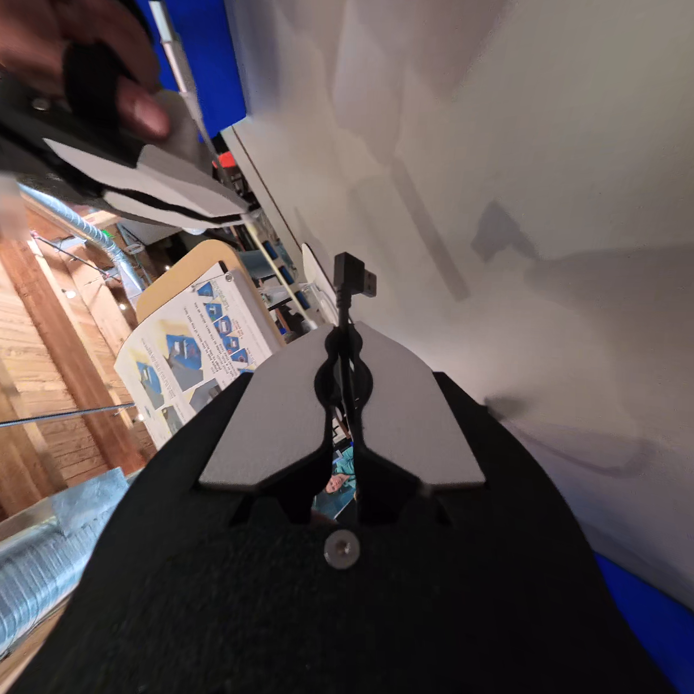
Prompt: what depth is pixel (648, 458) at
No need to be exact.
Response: Approximately 0.1 metres.

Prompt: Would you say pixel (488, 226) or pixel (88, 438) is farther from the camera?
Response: Pixel (88, 438) is deeper.

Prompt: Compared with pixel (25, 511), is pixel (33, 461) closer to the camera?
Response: no

